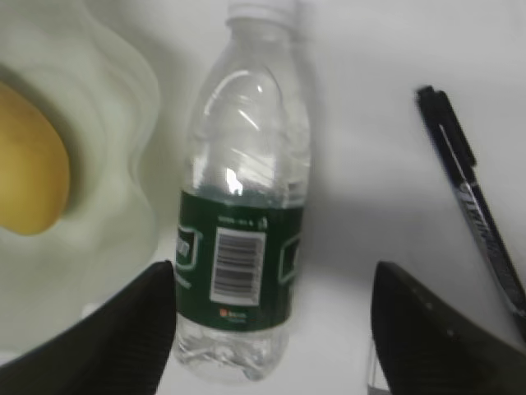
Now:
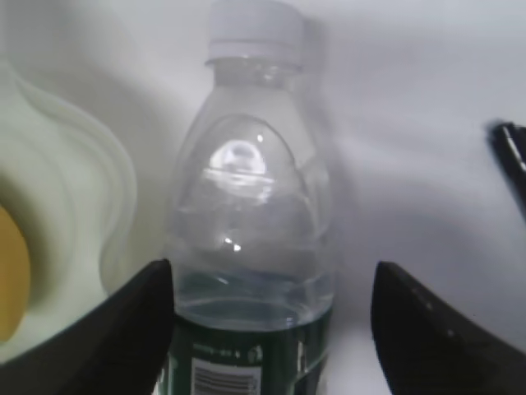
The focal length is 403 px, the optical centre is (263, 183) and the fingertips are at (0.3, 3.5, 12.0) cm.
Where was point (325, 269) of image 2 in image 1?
[300, 176]
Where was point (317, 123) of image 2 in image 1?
[303, 75]
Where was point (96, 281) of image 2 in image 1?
[125, 180]
